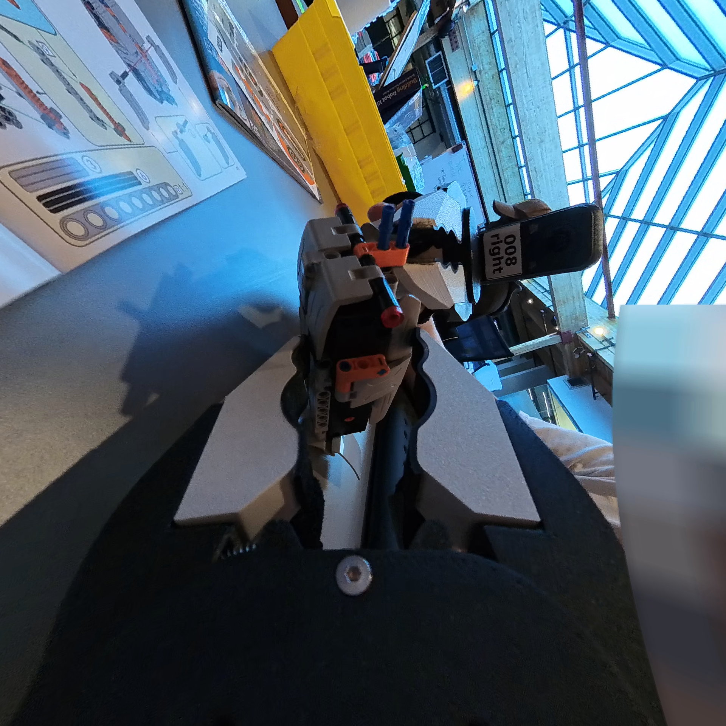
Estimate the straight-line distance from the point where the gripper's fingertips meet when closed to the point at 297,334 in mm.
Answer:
93

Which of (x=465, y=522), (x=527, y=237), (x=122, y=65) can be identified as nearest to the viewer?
(x=465, y=522)

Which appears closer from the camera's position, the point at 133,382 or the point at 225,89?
the point at 133,382

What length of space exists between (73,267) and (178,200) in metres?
0.074

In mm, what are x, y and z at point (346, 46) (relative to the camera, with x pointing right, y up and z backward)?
(-22, 420, -404)

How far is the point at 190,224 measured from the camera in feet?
0.538

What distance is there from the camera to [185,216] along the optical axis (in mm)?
162

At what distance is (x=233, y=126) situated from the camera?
0.248 metres

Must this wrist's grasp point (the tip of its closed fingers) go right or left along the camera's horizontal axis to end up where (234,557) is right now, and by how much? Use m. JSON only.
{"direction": "left", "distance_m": 0.022}

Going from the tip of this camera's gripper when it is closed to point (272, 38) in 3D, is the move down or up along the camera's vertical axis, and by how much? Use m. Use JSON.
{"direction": "up", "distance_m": 0.475}

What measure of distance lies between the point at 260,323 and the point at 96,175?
0.098m

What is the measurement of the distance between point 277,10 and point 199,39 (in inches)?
19.79

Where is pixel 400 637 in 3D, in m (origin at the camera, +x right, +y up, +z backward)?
(0.005, -0.039, -0.043)

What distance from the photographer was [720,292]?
4609mm

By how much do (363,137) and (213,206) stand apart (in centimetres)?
37.7

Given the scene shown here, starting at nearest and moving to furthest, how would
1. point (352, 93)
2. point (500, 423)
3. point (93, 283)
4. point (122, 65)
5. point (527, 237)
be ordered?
point (500, 423) → point (93, 283) → point (122, 65) → point (527, 237) → point (352, 93)

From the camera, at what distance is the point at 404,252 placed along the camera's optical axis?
0.131 m

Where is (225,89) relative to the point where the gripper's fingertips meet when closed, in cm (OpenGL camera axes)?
(-10.9, 20.4, -9.0)

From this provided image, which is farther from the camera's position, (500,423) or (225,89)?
(225,89)

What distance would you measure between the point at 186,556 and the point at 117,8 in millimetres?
271

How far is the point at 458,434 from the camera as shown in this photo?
81mm

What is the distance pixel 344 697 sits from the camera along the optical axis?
0.127 feet

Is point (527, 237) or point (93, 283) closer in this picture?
point (93, 283)

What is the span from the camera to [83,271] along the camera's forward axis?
0.353 feet

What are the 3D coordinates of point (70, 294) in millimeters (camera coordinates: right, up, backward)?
(-97, 23, -101)

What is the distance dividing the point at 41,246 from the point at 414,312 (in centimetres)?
12.6

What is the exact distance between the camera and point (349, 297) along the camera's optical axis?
10.9 centimetres
